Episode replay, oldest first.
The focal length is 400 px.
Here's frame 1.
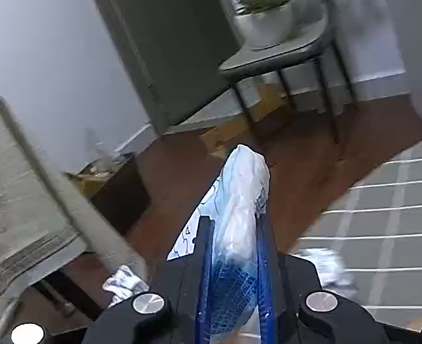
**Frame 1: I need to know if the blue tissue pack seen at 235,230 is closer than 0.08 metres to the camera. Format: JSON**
{"answer": false}

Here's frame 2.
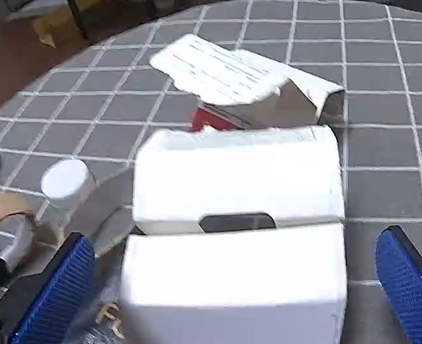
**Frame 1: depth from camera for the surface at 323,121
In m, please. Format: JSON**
{"answer_m": 1.72}

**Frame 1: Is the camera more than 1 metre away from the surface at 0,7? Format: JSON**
{"answer": true}

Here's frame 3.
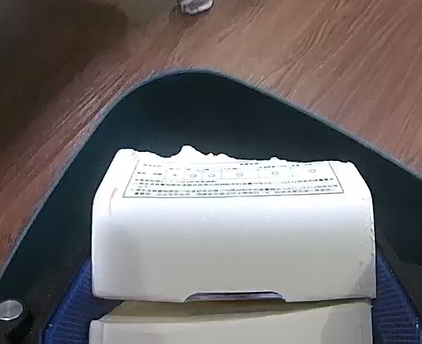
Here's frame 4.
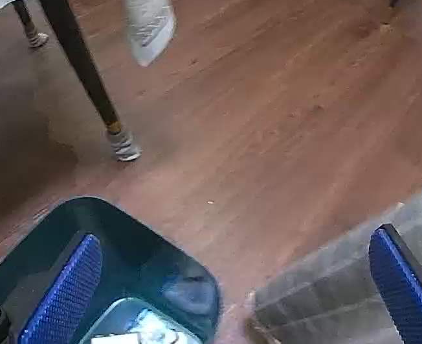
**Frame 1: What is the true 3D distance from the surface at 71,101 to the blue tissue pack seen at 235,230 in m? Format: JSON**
{"answer_m": 2.15}

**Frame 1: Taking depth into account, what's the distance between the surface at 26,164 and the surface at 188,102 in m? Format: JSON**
{"answer_m": 2.13}

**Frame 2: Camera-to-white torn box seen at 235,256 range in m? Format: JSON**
{"answer_m": 0.13}

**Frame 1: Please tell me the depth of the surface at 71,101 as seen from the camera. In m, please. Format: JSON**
{"answer_m": 2.07}

